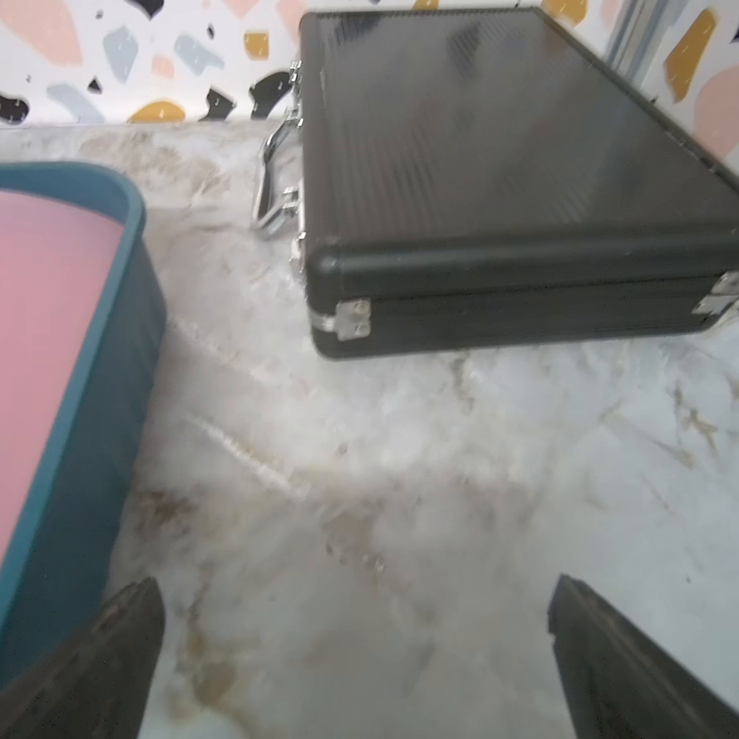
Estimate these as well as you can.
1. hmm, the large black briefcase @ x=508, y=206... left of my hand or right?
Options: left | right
right
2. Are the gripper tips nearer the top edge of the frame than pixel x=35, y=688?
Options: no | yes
yes
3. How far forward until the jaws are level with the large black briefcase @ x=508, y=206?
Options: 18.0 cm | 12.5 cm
12.5 cm
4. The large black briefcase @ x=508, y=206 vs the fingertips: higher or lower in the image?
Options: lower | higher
higher
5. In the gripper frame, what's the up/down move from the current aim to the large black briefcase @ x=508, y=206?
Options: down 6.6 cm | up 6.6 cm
up 6.6 cm
